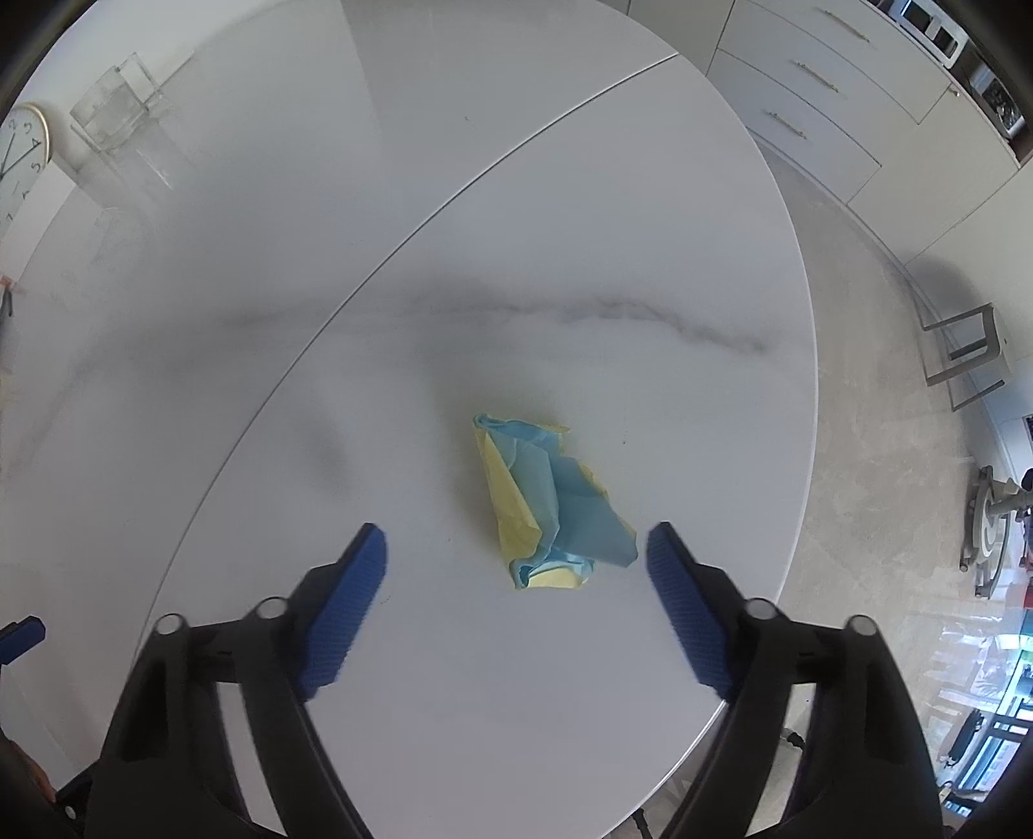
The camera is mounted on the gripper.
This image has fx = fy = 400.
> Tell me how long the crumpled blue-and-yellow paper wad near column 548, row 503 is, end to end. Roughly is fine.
~6 cm
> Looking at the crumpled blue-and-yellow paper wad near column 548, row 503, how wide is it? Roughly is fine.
~3 cm
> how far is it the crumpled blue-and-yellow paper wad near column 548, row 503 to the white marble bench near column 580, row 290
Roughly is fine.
~9 cm
